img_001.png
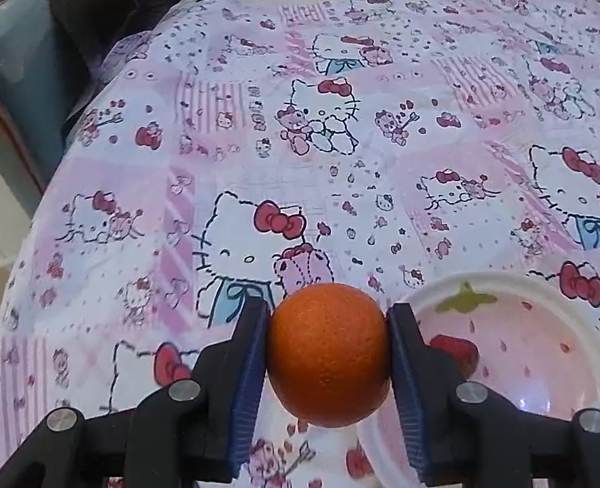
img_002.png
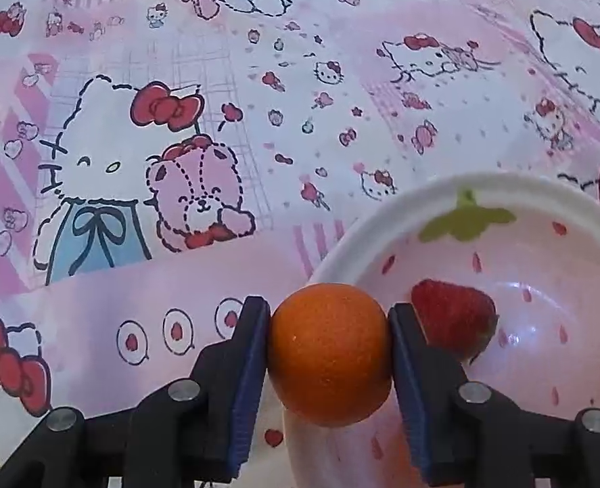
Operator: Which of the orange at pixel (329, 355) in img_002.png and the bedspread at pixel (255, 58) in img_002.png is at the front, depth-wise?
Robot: The orange
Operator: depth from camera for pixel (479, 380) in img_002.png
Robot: Approx. 16.4 centimetres
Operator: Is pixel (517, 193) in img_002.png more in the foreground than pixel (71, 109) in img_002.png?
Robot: Yes
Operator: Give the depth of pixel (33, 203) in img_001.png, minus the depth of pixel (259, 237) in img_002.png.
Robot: 24.7 centimetres
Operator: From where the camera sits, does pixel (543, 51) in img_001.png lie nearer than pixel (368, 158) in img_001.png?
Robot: No
